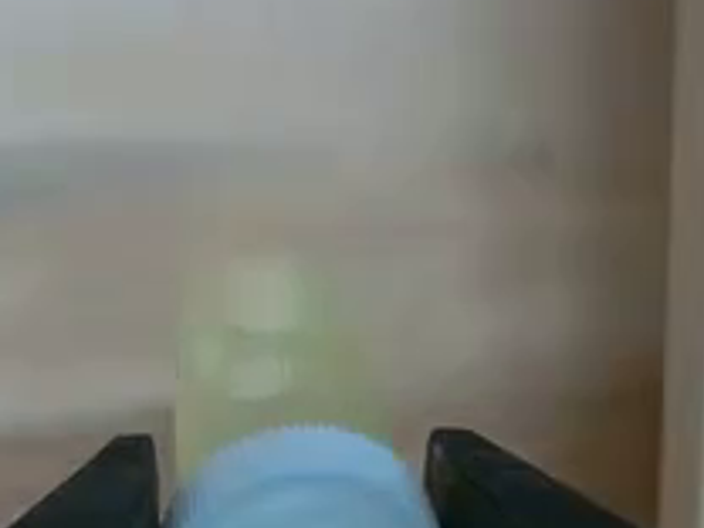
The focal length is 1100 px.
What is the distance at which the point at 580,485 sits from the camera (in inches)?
8.79

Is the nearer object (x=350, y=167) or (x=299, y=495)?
(x=299, y=495)

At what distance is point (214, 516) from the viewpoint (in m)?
0.092

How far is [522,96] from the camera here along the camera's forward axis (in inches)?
8.12

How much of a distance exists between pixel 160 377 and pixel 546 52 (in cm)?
9.1

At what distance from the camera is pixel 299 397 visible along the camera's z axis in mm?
207

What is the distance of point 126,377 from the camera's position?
0.654ft

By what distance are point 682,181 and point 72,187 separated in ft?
0.329

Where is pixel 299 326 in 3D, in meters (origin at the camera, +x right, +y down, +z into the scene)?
(-0.010, 0.012, 0.205)

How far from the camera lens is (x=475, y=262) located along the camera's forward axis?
0.210 m

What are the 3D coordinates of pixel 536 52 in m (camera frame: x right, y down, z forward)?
(0.032, -0.038, 0.205)

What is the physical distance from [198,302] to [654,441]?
95 mm

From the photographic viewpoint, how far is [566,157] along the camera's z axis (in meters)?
0.210

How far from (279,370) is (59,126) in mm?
60

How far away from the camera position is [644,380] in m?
0.222

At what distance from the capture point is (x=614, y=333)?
0.717 ft

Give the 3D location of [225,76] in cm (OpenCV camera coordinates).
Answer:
(-2.3, -3.3, 19.4)

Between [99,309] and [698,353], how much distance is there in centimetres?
10.0
